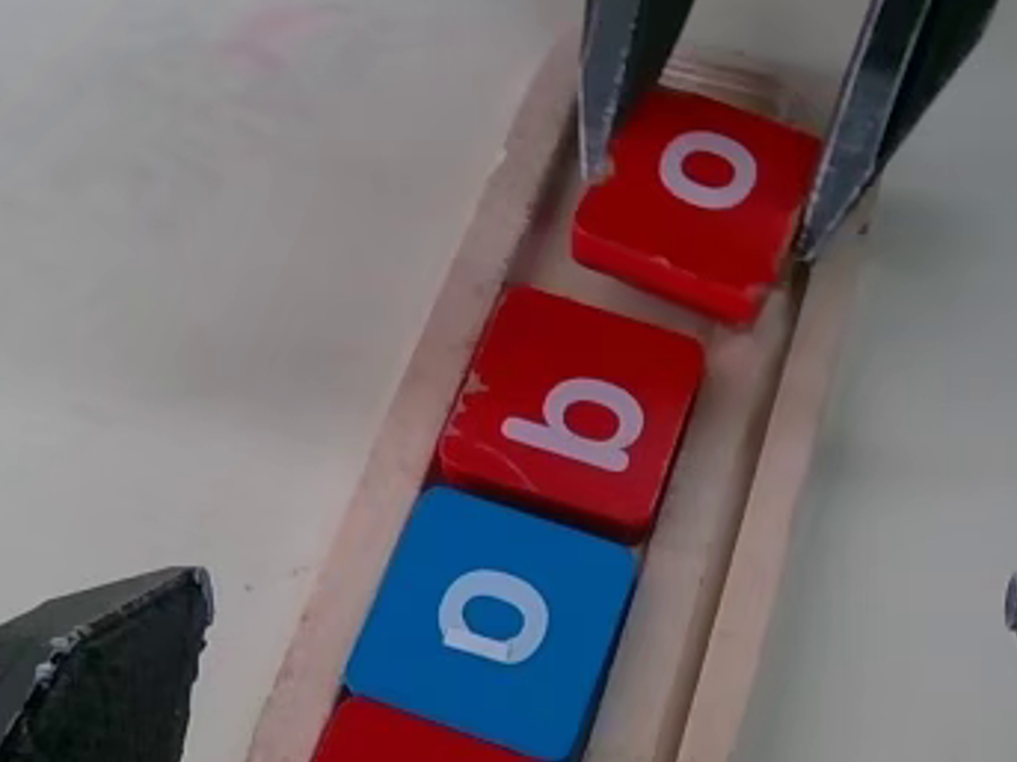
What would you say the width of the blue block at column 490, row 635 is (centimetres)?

3 cm, roughly.

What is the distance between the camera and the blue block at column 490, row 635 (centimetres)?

The camera is 15 cm from the blue block at column 490, row 635.

